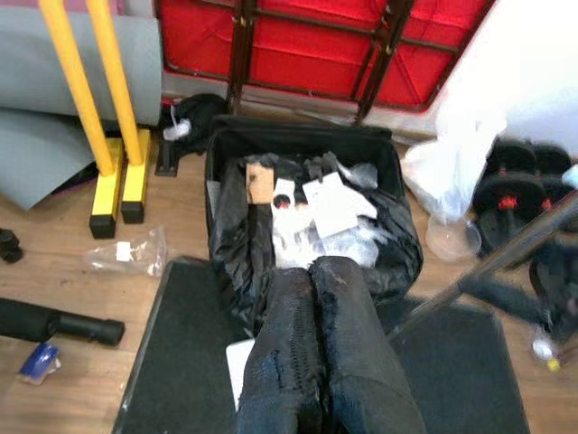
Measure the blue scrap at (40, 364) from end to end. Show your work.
True size ≈ 5.9 cm
Edges: (31, 354), (50, 374)
Apparent size = √((50 − 31)² + (374 − 354)²) = 28 px
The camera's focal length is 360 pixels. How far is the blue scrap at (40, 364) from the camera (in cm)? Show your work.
Distance from the camera = focal length × true size ÷ apparent size = 360 × 5.9 ÷ 28 = 75.9 cm
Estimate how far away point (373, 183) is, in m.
0.943
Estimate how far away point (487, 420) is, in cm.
87.5
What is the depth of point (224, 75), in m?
1.062
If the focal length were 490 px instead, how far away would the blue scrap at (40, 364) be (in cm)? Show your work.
Distance from the camera = focal length × true size ÷ apparent size = 490 × 5.9 ÷ 28 = 103.2 cm
